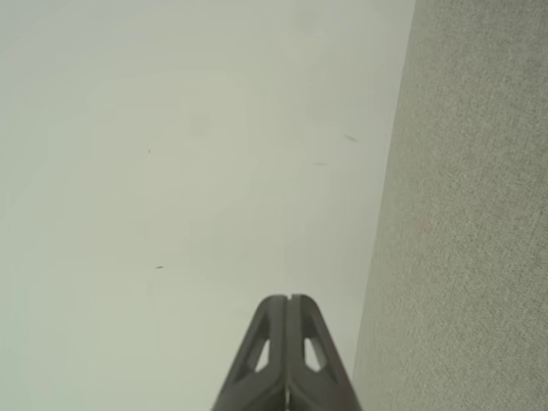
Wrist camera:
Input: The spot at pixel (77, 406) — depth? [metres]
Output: 0.634 m
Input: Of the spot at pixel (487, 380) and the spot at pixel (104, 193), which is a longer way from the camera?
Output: the spot at pixel (104, 193)
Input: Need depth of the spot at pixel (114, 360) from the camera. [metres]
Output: 0.615 m
